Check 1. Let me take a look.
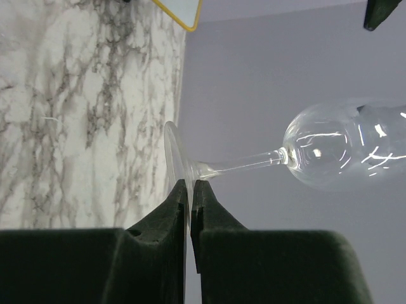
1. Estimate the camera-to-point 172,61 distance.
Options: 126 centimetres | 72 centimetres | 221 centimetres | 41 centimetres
72 centimetres
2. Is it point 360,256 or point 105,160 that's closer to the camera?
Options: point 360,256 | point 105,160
point 105,160
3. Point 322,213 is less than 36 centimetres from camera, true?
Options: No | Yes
No
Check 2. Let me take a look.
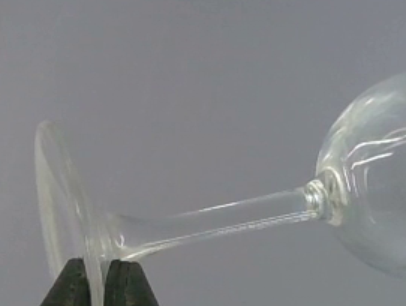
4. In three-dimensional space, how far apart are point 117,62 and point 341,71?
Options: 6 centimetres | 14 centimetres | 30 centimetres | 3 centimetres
30 centimetres
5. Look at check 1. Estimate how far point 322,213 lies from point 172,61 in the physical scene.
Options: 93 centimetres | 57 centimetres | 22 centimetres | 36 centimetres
57 centimetres
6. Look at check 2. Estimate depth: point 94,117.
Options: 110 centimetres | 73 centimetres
73 centimetres
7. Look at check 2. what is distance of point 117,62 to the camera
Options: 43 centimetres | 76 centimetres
76 centimetres
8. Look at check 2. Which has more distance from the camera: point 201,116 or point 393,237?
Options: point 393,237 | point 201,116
point 201,116
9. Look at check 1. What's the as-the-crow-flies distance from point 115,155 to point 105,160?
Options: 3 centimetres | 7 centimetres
3 centimetres
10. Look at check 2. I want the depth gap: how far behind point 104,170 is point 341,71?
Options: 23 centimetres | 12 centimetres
12 centimetres
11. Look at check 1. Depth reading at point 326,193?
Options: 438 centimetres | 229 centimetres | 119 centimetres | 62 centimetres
62 centimetres
